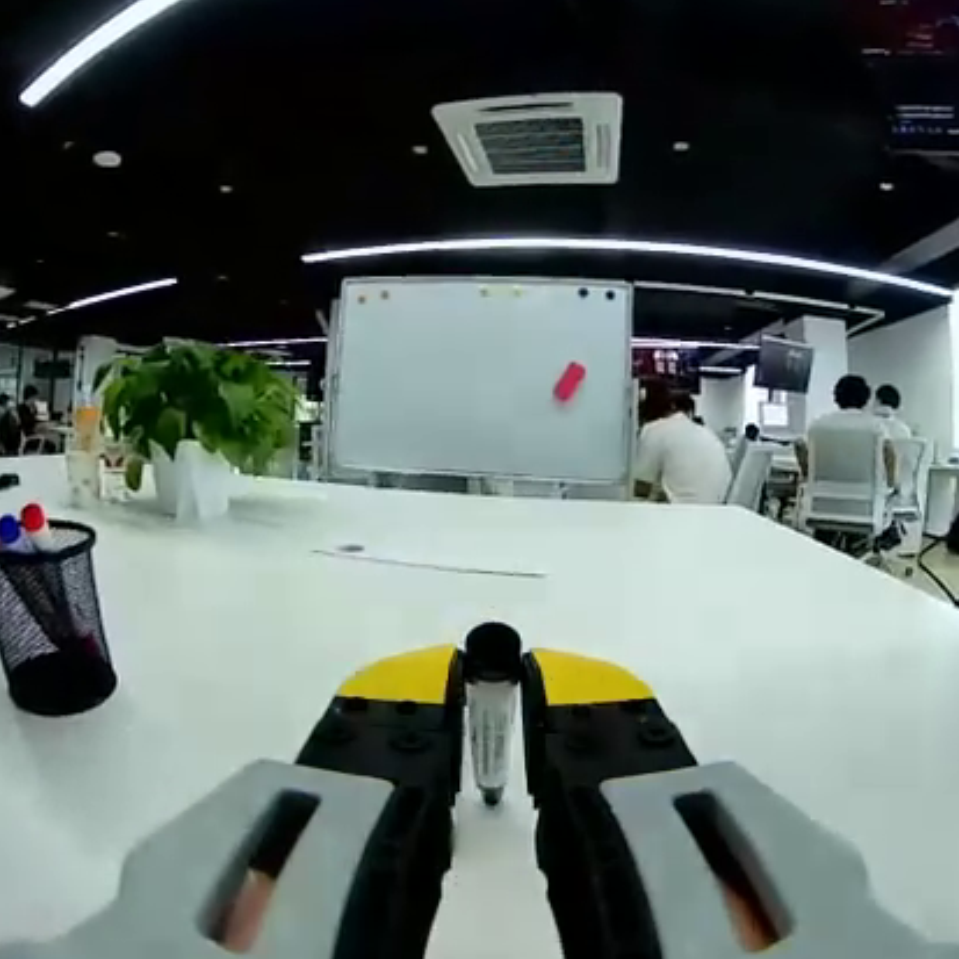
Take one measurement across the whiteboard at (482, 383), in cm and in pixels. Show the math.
Real span ≈ 95.0 cm
Endpoints: (325, 376), (636, 391)
Apparent span = √((636 − 325)² + (391 − 376)²) = 311 px
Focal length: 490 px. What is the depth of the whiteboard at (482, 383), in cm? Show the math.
Depth = focal length × real span ÷ apparent span = 490 × 95.0 ÷ 311 = 149.7 cm
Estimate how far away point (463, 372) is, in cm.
144.0
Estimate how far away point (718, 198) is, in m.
2.99
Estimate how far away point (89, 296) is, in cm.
437.5
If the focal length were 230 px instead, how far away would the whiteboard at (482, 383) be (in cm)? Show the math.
Depth = focal length × real span ÷ apparent span = 230 × 95.0 ÷ 311 = 70.3 cm
